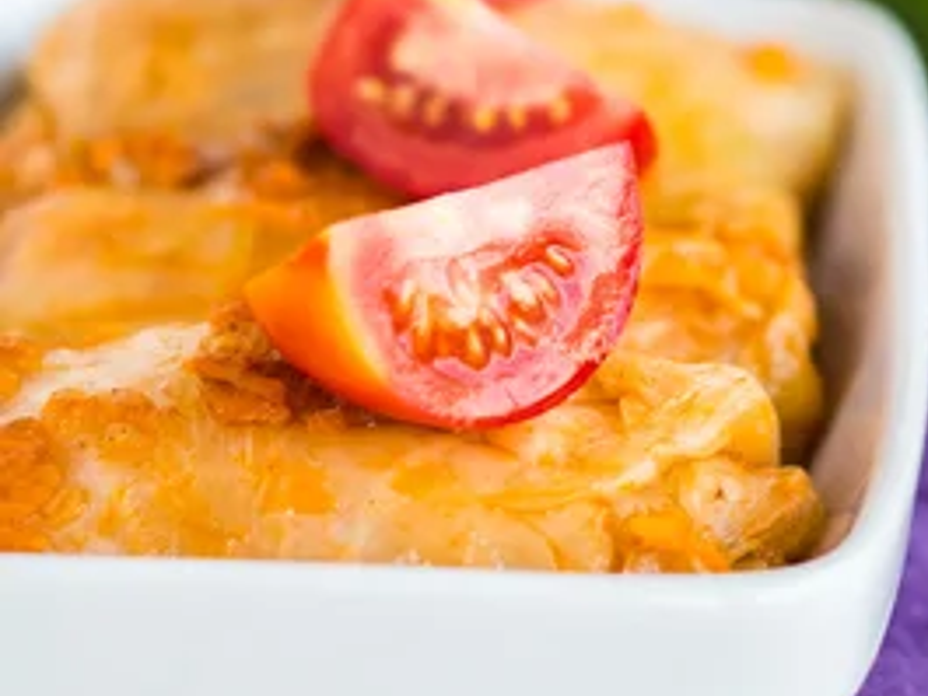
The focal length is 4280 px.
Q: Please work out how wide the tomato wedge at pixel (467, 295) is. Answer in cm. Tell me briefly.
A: 2.3cm, roughly.
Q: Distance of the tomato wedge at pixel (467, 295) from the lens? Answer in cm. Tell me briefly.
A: It's 42.2cm away.
